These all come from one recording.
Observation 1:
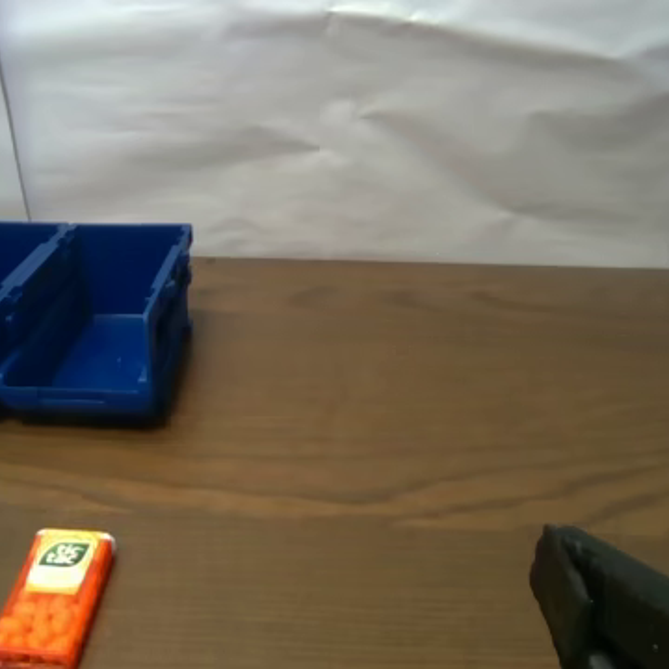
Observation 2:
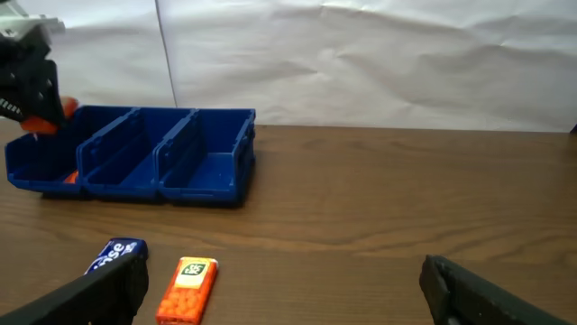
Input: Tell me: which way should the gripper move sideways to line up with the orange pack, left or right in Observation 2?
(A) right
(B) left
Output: (B)
